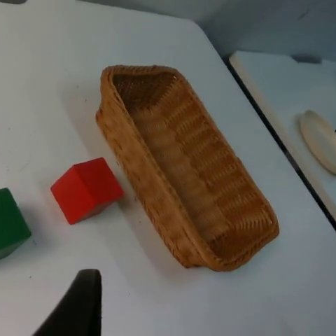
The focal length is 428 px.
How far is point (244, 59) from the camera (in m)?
1.15
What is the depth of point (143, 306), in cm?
47.4
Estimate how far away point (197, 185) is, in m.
0.66
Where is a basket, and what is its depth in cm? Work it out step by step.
Position in the image: (141, 190)
Edge pixels: (112, 66), (243, 263)
Apparent size = √((243 - 112)² + (263 - 66)²) = 237 px
Real size ≈ 30.1 cm
Distance = focal length × real size / apparent size = 428 × 30.1 / 237 = 54.4 cm
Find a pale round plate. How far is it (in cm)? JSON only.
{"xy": [319, 140], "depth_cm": 114.6}
